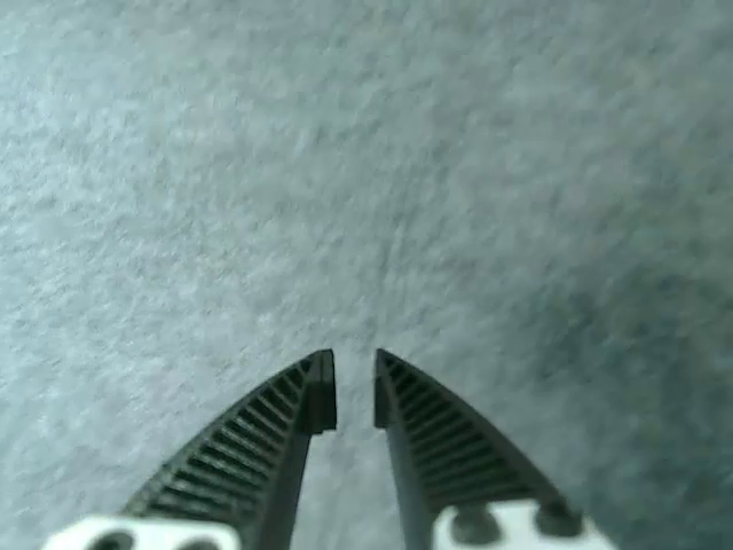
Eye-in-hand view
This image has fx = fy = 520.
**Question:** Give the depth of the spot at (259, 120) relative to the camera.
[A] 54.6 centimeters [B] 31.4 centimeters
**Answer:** B

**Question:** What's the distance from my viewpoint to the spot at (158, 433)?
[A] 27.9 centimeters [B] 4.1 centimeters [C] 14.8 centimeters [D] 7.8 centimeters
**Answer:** A

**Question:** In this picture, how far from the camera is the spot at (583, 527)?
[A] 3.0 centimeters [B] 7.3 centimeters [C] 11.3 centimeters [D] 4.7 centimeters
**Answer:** B

